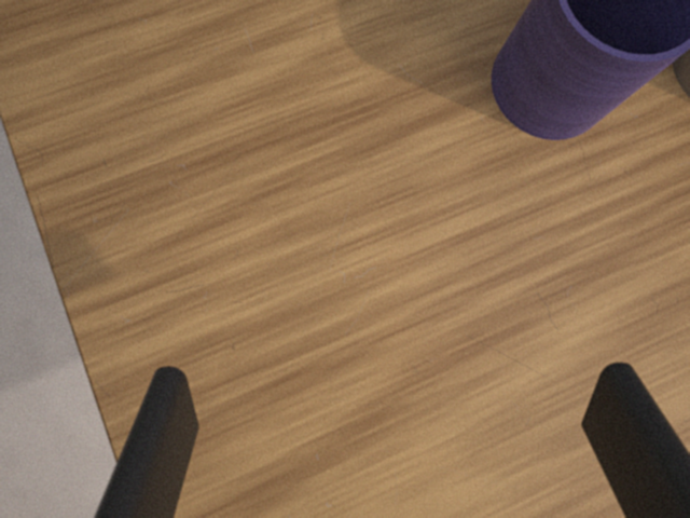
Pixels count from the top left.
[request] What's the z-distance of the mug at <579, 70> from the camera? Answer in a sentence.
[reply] The camera is separated from the mug at <579, 70> by 8.4 inches.
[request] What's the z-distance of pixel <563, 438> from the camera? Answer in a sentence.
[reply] The camera is separated from pixel <563, 438> by 9.7 inches.
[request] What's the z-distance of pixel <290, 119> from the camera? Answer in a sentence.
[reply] The camera is separated from pixel <290, 119> by 10.5 inches.
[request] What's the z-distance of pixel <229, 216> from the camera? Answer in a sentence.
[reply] The camera is separated from pixel <229, 216> by 10.1 inches.
